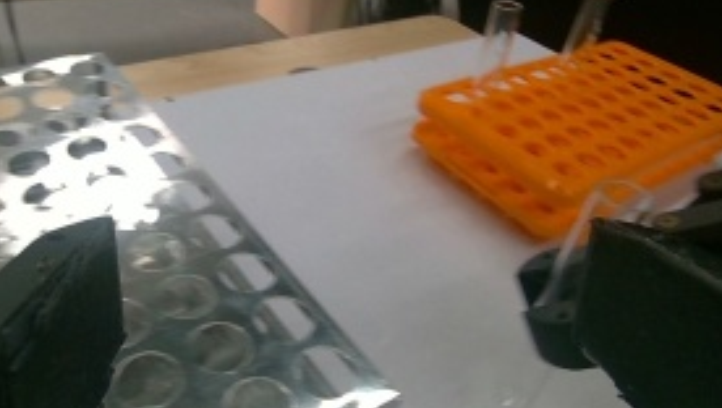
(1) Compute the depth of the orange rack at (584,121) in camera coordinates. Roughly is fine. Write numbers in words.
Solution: thirty-nine centimetres
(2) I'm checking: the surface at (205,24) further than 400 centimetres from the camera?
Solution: nope
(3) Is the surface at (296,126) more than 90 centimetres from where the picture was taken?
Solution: nope
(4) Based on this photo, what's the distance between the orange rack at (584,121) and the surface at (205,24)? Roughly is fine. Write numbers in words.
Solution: two hundred five centimetres
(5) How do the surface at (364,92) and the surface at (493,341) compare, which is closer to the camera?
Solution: the surface at (493,341)
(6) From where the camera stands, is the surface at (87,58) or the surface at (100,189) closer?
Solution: the surface at (100,189)
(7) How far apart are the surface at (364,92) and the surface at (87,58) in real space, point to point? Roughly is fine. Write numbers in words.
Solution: twenty-four centimetres
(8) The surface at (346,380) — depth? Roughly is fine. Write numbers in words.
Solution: seventeen centimetres
